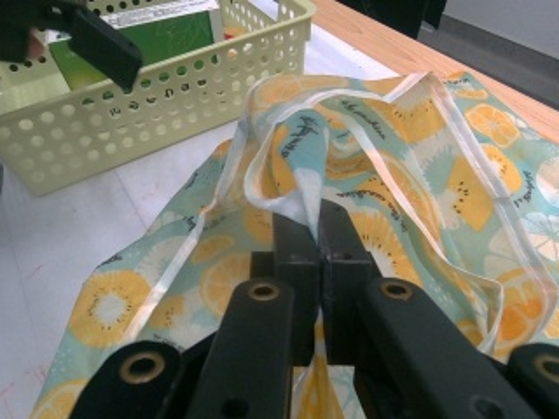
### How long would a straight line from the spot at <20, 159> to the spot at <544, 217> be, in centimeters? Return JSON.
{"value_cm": 37.8}

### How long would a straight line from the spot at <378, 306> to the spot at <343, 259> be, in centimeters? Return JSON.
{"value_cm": 1.4}

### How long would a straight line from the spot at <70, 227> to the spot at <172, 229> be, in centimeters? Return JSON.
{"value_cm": 11.4}

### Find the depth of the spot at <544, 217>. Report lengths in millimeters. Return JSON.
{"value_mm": 261}

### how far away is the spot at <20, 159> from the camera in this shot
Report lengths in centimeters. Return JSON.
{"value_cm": 28.0}

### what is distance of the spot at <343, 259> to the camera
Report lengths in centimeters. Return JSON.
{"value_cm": 8.0}

